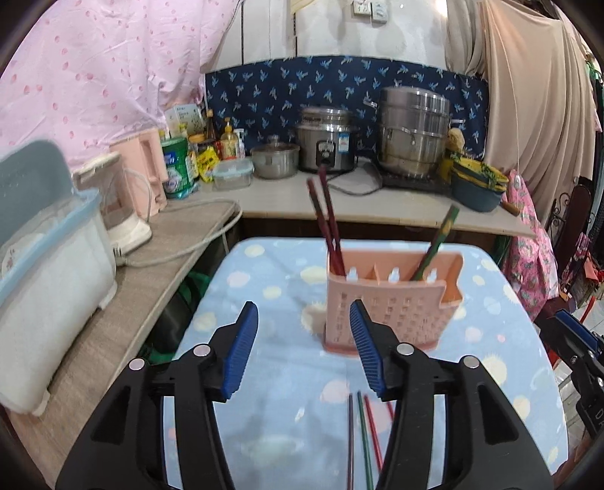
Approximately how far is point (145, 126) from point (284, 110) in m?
0.64

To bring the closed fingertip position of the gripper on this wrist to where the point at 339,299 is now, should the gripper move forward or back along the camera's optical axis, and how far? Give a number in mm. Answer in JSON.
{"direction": "forward", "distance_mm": 123}

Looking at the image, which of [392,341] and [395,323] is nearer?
[392,341]

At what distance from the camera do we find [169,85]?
68.9 cm

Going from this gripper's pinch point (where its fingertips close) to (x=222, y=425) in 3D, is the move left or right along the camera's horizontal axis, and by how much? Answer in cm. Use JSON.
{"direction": "left", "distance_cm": 10.3}

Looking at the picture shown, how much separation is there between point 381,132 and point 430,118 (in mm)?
191

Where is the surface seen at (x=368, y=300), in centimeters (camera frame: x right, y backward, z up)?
(7.2, -24.4, -6.2)

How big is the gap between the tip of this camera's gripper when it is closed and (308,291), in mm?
296

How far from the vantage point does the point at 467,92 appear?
72.3 cm

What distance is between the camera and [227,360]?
0.07m

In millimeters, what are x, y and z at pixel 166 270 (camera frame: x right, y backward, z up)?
(-255, -378, -48)

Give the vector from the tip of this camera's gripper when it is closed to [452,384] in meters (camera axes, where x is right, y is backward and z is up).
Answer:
(0.053, 0.073, -0.014)

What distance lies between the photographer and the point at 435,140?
2.093 ft

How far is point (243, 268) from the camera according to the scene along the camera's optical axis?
18.87 inches

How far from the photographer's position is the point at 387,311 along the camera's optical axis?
0.824ft

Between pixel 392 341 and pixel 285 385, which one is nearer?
pixel 392 341

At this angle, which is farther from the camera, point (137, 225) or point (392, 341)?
point (137, 225)

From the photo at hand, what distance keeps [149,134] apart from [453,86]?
1.27 meters

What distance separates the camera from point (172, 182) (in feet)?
2.22

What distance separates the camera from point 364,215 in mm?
599

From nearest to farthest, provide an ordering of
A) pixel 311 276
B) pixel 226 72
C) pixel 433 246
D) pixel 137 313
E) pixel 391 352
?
pixel 391 352 < pixel 433 246 < pixel 137 313 < pixel 311 276 < pixel 226 72

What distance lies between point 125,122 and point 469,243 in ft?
4.26

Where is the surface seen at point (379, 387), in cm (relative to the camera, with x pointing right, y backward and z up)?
(2.6, -6.4, -4.8)

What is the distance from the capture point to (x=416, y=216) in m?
0.60

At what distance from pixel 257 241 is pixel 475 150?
107.0cm

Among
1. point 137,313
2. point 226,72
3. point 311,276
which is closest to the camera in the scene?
point 137,313

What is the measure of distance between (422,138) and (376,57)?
0.52m
